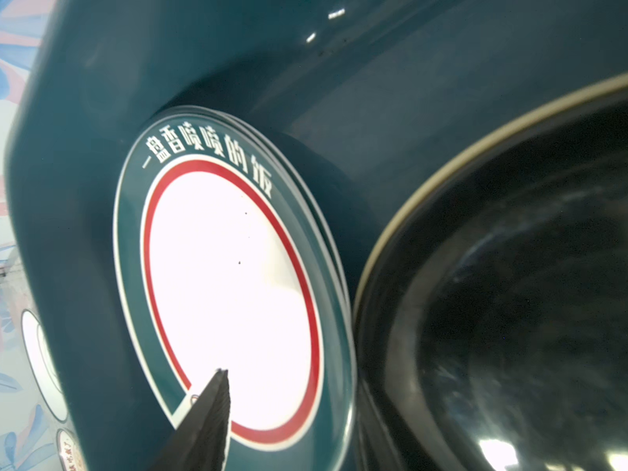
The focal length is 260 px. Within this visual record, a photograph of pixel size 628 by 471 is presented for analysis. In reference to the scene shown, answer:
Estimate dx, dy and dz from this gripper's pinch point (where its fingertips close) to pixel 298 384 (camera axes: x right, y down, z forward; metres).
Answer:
(0.002, 0.008, 0.016)

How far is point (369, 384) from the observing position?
0.085 m

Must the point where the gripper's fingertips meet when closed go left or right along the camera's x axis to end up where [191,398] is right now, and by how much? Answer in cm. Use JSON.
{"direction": "left", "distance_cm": 7.0}

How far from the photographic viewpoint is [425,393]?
3.83 inches

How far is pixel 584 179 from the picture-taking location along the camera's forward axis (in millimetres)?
71

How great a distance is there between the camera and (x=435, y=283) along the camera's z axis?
0.089 m

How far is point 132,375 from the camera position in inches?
7.21

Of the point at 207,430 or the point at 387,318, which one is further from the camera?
the point at 387,318

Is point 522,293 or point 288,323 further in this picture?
point 288,323

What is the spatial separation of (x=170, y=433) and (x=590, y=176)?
26.5cm

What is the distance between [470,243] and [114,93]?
0.156 metres

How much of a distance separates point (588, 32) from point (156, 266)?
205 mm

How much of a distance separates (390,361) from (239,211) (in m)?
0.081

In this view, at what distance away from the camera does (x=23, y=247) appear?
0.148 metres

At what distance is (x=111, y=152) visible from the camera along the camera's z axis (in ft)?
0.497

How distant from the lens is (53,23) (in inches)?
3.26

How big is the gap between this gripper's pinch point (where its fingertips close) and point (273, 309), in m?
0.030

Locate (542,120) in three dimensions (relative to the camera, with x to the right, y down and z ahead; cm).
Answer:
(5.4, -2.6, 6.9)

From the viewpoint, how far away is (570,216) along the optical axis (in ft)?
0.248

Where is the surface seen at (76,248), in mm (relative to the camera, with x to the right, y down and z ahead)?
(-167, 8, 169)

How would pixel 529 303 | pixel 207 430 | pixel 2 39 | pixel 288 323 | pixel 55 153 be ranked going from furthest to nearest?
pixel 2 39
pixel 55 153
pixel 288 323
pixel 529 303
pixel 207 430

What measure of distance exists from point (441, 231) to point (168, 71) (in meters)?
0.126

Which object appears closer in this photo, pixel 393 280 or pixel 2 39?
pixel 393 280

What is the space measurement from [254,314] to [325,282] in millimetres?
49

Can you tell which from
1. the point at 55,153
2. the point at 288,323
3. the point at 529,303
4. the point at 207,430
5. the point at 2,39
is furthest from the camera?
the point at 2,39

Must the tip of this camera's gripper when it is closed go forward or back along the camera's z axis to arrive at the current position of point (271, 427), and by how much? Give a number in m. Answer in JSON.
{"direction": "forward", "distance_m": 0.026}

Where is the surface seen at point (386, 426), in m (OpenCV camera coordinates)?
(0.018, 0.045, 0.070)
